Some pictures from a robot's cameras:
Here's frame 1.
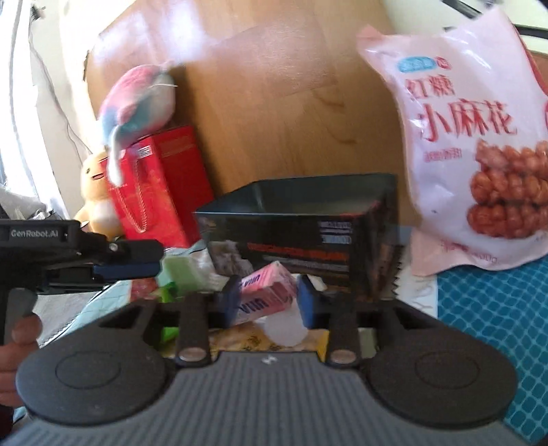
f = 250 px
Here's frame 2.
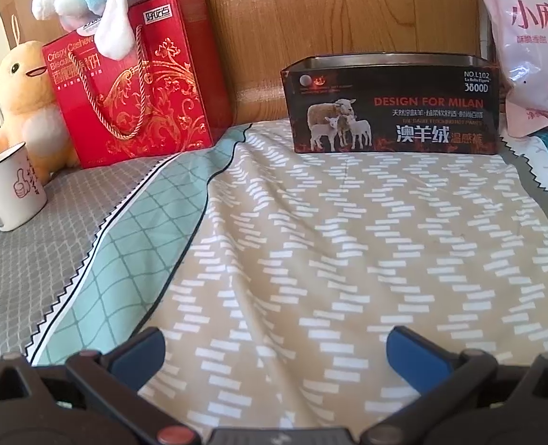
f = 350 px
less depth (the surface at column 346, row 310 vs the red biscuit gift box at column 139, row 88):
surface at column 346, row 310
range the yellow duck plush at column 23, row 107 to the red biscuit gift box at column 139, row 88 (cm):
18.3
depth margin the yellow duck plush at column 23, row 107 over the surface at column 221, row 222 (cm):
13.6
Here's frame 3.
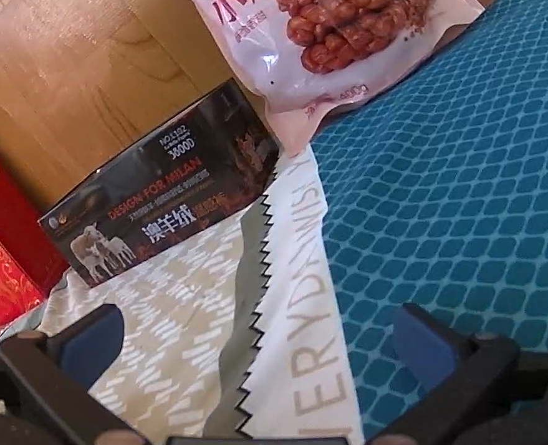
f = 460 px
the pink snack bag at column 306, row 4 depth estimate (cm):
32.5
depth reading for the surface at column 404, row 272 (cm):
18.1
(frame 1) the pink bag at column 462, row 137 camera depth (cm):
14.9
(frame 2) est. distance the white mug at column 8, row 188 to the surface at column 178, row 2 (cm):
28.4
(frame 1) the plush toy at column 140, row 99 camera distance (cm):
32.3
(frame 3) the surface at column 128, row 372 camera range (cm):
24.3
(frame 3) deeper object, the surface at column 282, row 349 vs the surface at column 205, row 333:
surface at column 205, row 333
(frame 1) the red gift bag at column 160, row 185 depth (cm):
38.1
